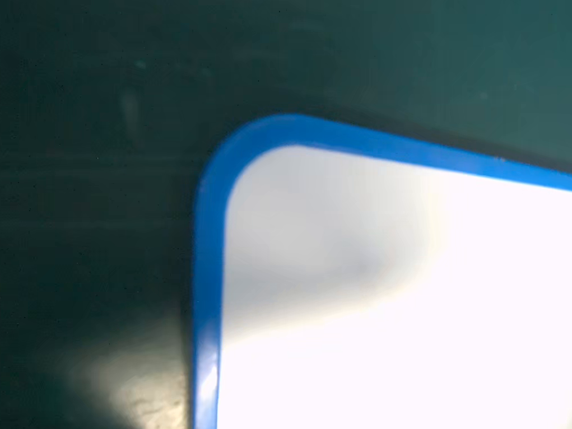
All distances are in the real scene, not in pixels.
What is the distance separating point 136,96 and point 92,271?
0.032m

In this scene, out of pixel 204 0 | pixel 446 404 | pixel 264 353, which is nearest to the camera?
pixel 204 0

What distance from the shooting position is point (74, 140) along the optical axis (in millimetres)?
75

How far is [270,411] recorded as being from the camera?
10.1 cm

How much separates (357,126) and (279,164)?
21 millimetres

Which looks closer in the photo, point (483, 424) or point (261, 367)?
point (261, 367)

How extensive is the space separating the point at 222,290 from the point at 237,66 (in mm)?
44

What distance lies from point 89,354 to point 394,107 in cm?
8.3

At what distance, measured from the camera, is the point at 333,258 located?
0.097 meters

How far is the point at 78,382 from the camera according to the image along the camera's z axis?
0.084 meters

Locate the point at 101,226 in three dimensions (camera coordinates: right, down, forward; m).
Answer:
(-0.033, 0.003, 0.079)

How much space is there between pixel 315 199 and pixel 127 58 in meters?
0.042

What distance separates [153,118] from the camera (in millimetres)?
78

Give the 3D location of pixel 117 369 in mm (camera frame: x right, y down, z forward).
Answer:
(-34, 31, 86)

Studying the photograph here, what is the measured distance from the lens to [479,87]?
99 millimetres

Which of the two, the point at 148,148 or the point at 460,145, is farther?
the point at 460,145

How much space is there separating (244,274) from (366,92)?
0.160 ft

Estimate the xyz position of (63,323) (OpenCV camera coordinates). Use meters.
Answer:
(-0.041, 0.020, 0.081)

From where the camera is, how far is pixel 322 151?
0.089 metres

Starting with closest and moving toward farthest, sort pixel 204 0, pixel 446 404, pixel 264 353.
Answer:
pixel 204 0 → pixel 264 353 → pixel 446 404

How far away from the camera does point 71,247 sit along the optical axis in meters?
0.079

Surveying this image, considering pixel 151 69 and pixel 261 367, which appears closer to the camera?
pixel 151 69

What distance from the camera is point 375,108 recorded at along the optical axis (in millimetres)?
91
